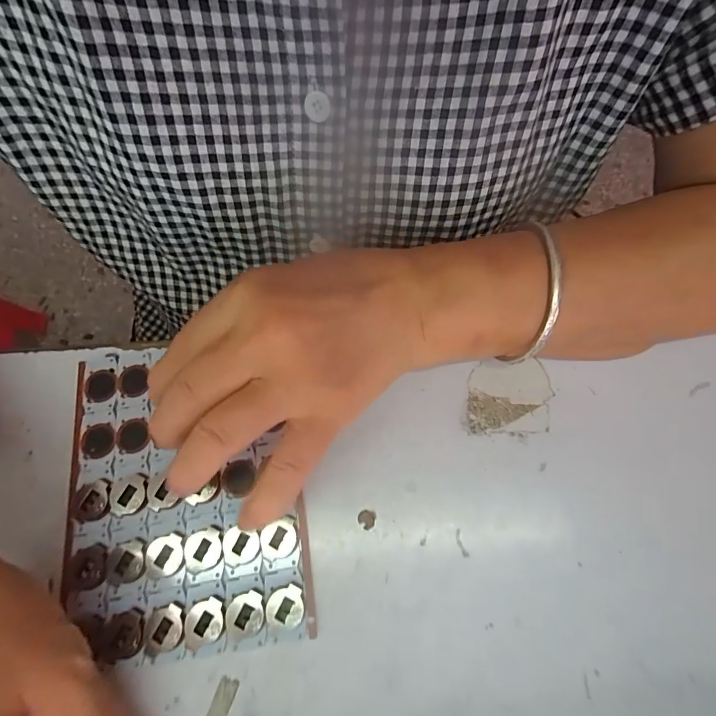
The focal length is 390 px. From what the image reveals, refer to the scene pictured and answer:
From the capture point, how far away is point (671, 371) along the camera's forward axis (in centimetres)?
34.4

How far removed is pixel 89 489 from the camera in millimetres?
198

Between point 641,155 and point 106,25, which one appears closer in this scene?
point 106,25

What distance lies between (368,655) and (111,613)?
119 mm

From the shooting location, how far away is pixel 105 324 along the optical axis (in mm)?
1063

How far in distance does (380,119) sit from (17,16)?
14.9 centimetres

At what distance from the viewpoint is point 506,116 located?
6.95 inches

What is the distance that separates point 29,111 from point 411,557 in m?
0.28

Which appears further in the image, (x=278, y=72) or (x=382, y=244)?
(x=382, y=244)

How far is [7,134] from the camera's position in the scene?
191 millimetres

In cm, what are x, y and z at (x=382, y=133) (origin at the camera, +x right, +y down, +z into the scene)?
(1.2, -10.7, 18.8)

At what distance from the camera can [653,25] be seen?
0.16m

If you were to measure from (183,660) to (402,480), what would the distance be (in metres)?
0.13

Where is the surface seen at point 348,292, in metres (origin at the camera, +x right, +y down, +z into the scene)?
(-0.004, -0.027, 0.162)

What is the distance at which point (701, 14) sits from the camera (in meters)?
0.16

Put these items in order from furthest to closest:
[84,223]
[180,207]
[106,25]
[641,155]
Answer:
[641,155] → [84,223] → [180,207] → [106,25]

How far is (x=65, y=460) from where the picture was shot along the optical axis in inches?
8.05

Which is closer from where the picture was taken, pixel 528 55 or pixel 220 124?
pixel 528 55

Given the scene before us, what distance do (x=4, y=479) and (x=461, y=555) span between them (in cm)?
23.5

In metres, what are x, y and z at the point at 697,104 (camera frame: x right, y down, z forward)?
(0.149, -0.111, 0.173)

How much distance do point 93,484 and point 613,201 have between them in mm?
372

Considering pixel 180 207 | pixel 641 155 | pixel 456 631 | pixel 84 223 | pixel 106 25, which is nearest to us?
pixel 106 25

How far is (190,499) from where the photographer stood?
0.19m
